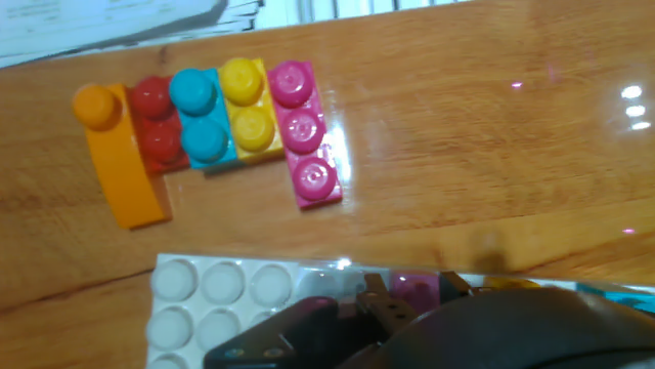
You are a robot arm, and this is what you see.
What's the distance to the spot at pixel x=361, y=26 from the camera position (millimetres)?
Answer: Around 350 mm.
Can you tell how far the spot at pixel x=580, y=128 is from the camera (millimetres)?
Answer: It's 345 mm away.
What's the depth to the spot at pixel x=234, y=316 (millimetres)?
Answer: About 307 mm from the camera.
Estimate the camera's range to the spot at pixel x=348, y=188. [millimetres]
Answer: Somewhere near 344 mm.
